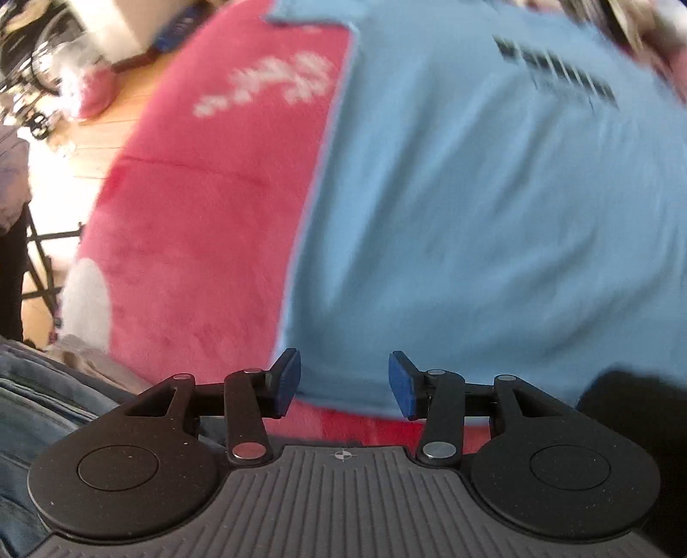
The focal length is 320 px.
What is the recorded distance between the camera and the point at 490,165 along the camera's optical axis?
0.21 m

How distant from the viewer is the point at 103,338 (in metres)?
0.18

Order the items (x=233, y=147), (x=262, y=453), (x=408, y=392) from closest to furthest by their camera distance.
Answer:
1. (x=262, y=453)
2. (x=408, y=392)
3. (x=233, y=147)

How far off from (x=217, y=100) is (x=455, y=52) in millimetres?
226

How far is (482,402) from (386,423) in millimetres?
98

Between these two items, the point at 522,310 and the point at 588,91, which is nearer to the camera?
the point at 522,310

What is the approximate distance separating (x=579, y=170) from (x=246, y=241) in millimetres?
280

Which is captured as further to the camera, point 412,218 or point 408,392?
point 412,218

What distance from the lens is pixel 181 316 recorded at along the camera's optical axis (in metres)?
0.19

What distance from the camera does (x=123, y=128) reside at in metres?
0.86

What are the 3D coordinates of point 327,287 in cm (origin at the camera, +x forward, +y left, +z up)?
(19.0, 1.0, -0.4)

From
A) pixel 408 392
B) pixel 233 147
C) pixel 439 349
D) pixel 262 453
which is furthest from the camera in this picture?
pixel 233 147

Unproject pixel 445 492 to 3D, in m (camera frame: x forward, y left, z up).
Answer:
(0.049, -0.019, -0.040)

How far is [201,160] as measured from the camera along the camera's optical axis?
218mm

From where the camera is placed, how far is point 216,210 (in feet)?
0.68

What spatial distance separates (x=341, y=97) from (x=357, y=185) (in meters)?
0.09

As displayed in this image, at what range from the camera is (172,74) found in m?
0.25

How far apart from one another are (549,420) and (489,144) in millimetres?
221

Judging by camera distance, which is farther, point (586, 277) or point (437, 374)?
point (586, 277)

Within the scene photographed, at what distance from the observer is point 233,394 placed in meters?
0.09

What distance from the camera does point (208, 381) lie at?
0.18m

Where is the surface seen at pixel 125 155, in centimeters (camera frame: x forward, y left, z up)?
(22.4, 19.9, 11.4)

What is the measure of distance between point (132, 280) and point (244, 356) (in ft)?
0.34
